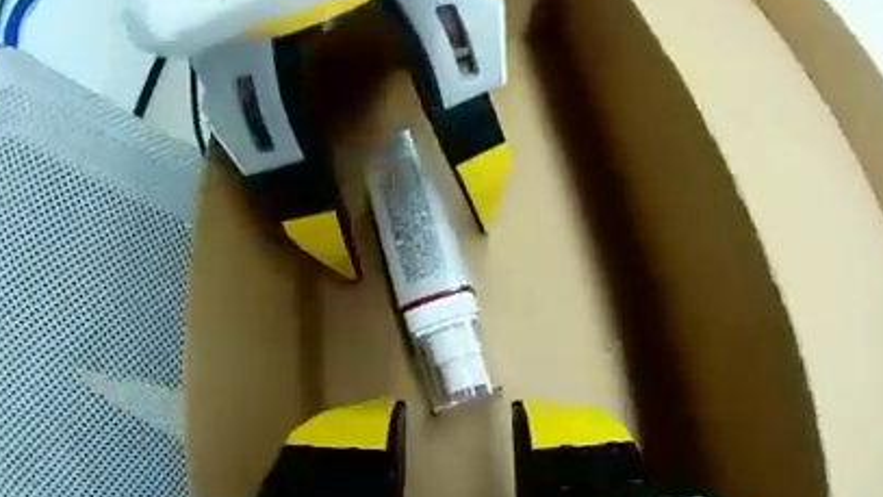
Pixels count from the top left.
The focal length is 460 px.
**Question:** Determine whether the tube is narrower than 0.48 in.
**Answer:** No.

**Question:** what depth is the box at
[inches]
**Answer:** 4.5 in.

